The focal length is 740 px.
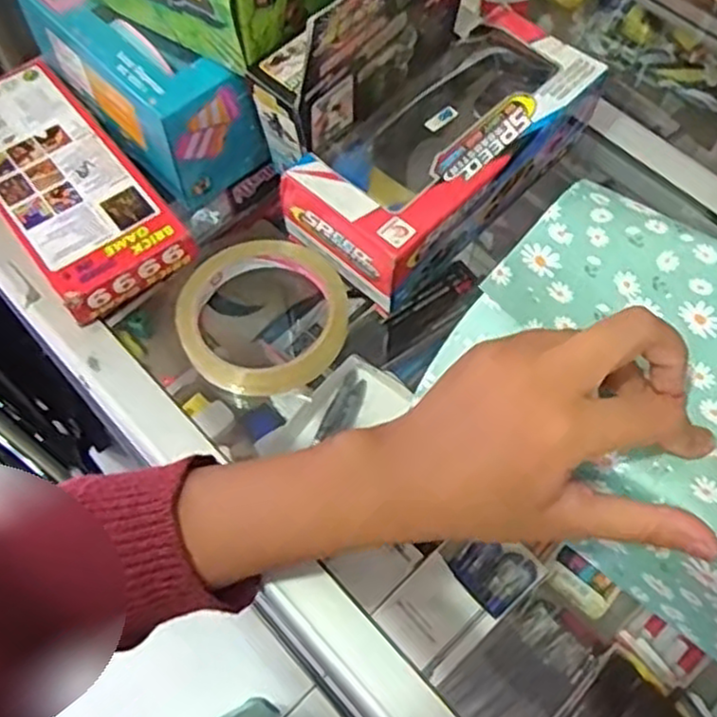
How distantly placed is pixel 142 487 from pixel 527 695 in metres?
0.346

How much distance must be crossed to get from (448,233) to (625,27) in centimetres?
92.0

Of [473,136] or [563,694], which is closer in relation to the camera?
[473,136]

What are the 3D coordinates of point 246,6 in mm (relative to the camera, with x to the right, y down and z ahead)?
(-55, -174, 365)

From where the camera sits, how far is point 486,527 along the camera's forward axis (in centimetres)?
28.2

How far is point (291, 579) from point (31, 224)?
249 mm

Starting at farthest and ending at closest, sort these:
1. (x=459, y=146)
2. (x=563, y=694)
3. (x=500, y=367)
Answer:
1. (x=563, y=694)
2. (x=459, y=146)
3. (x=500, y=367)

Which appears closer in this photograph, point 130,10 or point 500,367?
point 500,367

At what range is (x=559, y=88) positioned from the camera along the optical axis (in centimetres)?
43.4

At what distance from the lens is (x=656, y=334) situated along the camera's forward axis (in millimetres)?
263

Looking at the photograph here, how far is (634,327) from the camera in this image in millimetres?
261

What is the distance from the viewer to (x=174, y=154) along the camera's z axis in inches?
16.82

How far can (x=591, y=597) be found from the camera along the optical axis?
1.806ft

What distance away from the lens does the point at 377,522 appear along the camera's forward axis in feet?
0.963

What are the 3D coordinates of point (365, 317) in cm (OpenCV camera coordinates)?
(0.7, -3.7, 65.6)

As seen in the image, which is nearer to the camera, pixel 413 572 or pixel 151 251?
pixel 151 251

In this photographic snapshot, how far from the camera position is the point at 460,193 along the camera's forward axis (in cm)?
39.9

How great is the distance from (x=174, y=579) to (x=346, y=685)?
104mm

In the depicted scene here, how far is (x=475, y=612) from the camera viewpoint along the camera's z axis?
1.736ft

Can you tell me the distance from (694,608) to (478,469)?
122mm

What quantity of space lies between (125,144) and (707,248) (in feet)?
1.153

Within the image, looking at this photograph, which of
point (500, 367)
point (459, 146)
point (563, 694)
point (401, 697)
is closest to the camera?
point (500, 367)

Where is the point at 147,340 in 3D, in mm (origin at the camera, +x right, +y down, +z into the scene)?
(-187, -17, 663)
